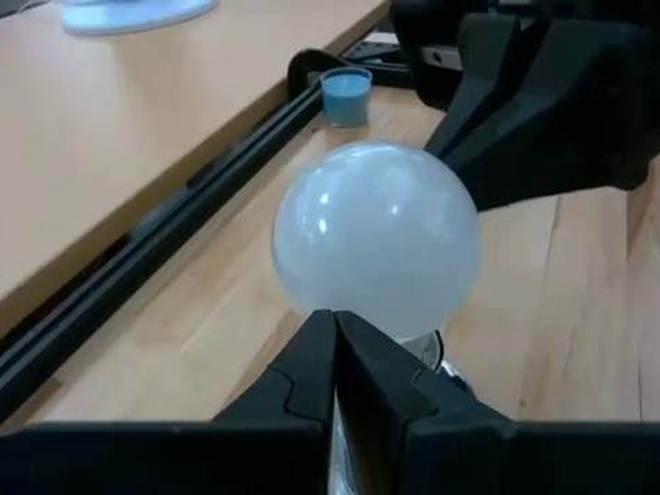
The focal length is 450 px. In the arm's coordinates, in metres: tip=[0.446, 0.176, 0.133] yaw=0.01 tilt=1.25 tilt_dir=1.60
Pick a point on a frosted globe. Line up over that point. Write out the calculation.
Frosted globe: pixel (380, 238)
Where the gripper would land: below the image
Gap right in the image ≈ 0.013 m
Gap up in the image ≈ 0.018 m
Image right, in the arm's axes = (cos(yaw), sin(yaw)) = (cos(0.01), sin(0.01)) = (1.000, 0.010)
Image up, in the arm's axes = (-sin(yaw), cos(yaw)) = (-0.010, 1.000)
Move = gap right * image right + gap up * image up = 0.013 * (1.000, 0.010) + 0.018 * (-0.010, 1.000) = (0.013, 0.018) m
Target = tip + move = (0.446, 0.176) + (0.013, 0.018) = (0.459, 0.194) m
Distance to move = sqrt(0.013^2 + 0.018^2) = 0.022 m
Lined up before moving (within 0.02 m)? 0.022 >= 0.02, so no
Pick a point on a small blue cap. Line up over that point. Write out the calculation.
Small blue cap: pixel (345, 94)
Where the gripper would land: below the image
Gap right in the image ≈ 0.037 m
Gap up in the image ≈ 0.364 m
Image right, in the arm's axes = (cos(yaw), sin(yaw)) = (cos(0.01), sin(0.01)) = (1.000, 0.010)
Image up, in the arm's axes = (-sin(yaw), cos(yaw)) = (-0.010, 1.000)
Move = gap right * image right + gap up * image up = 0.037 * (1.000, 0.010) + 0.364 * (-0.010, 1.000) = (0.033, 0.364) m
Target = tip + move = (0.446, 0.176) + (0.033, 0.364) = (0.479, 0.540) m
Distance to move = sqrt(0.033^2 + 0.364^2) = 0.365 m
Lined up before moving (within 0.02 m)? 0.365 >= 0.02, so no
